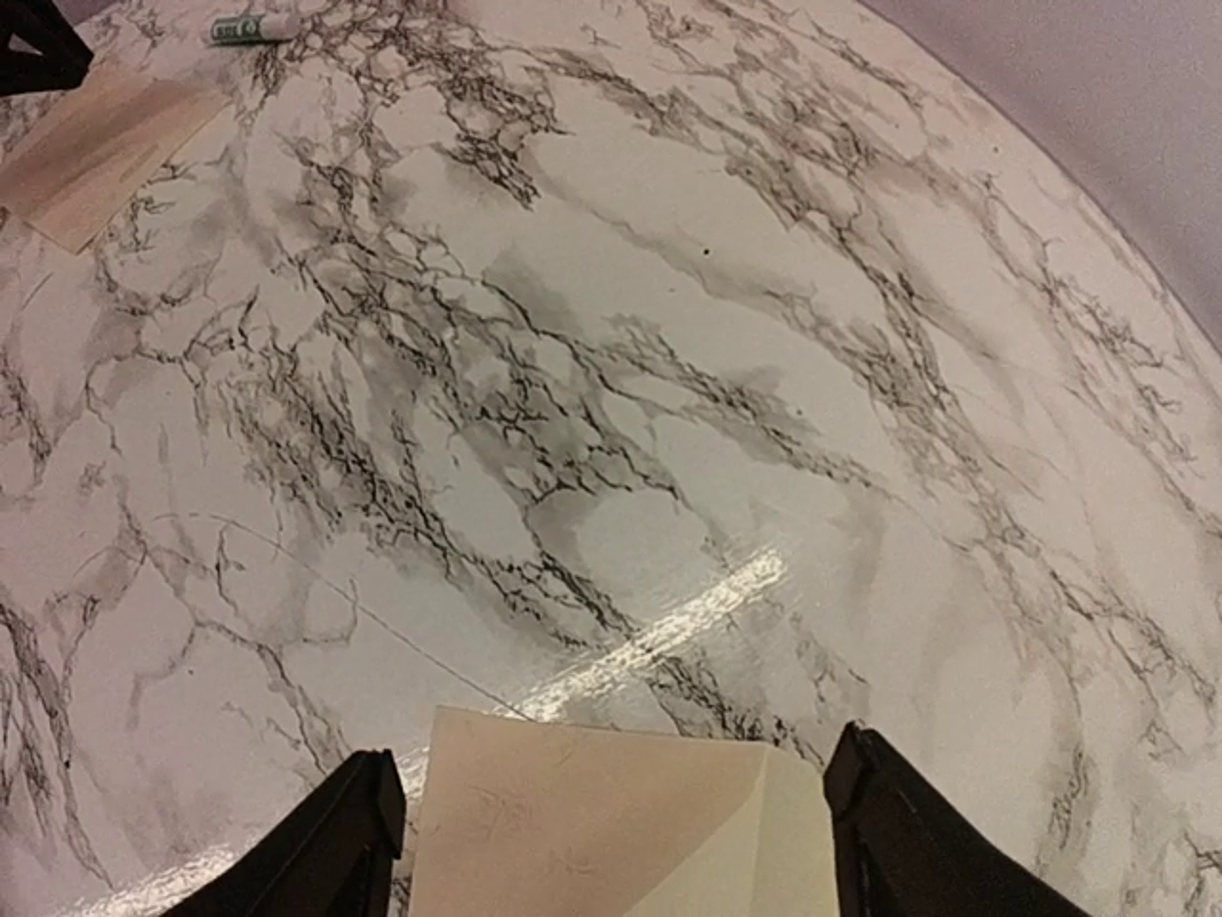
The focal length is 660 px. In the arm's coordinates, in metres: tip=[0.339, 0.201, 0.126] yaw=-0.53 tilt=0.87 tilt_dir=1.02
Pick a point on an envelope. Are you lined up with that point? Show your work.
Envelope: pixel (548, 820)
Where the gripper would land if lowered straight down: (589, 757)
Gap right in the image ≈ -0.013 m
Gap up in the image ≈ -0.021 m
Image right, in the arm's axes = (cos(yaw), sin(yaw)) = (cos(-0.53), sin(-0.53)) = (0.863, -0.506)
Image up, in the arm's axes = (-sin(yaw), cos(yaw)) = (0.506, 0.863)
Move = gap right × image right + gap up × image up = -0.013 × (0.863, -0.506) + (-0.021) × (0.506, 0.863) = (-0.022, -0.012) m
Goal = tip + move = (0.339, 0.201) + (-0.022, -0.012) = (0.317, 0.189) m
Length of the move = √((-0.022)² + (-0.012)²) = 0.025 m
Lined up (within 0.02 m)? 0.025 ≥ 0.02, so no
